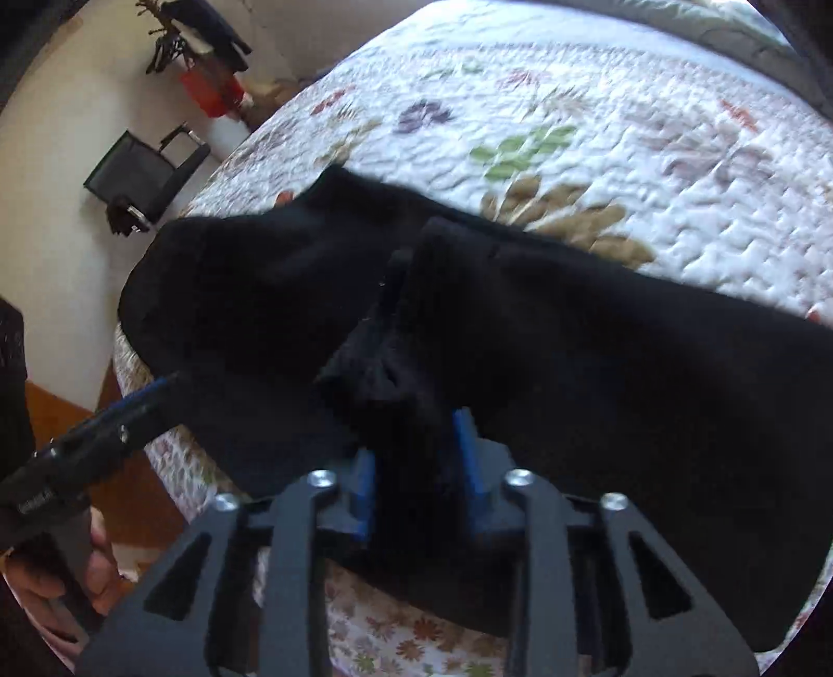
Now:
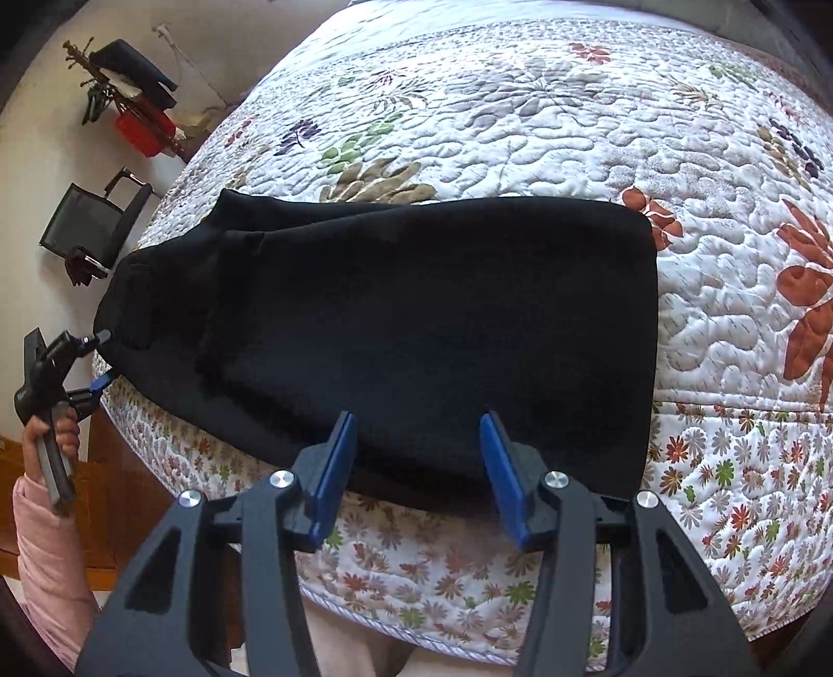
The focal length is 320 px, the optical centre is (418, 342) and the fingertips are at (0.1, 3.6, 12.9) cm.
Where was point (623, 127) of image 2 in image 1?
[800, 230]
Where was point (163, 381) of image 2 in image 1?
[207, 396]
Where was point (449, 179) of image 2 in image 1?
[664, 241]
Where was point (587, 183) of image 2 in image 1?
[787, 296]
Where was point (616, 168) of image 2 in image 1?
[803, 282]
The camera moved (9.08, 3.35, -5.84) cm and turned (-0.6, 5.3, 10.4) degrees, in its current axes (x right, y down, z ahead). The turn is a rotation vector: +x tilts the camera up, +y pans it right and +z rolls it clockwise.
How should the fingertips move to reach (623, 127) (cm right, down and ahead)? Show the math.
Match in image 1: (800, 230)
Lens distortion: too large to triangulate
Depth by eye ≈ 16.3 cm
Right of the camera ≈ 15.5 cm
Down from the camera ≈ -16.2 cm
Offset = (right, down, depth) - fingertips = (15.5, -16.2, 16.3) - (0.1, 3.6, 12.9) = (15.4, -19.8, 3.4) cm
Would the fingertips close on that exact spot? no
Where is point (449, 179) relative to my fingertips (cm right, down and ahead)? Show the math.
Match in image 1: (664, 241)
Lens distortion: too large to triangulate
Depth by eye ≈ 20.0 cm
Right of the camera ≈ 2.1 cm
Down from the camera ≈ -11.3 cm
Offset = (right, down, depth) - fingertips = (2.1, -11.3, 20.0) - (0.1, 3.6, 12.9) = (2.0, -14.9, 7.1) cm
Would the fingertips close on that exact spot? no
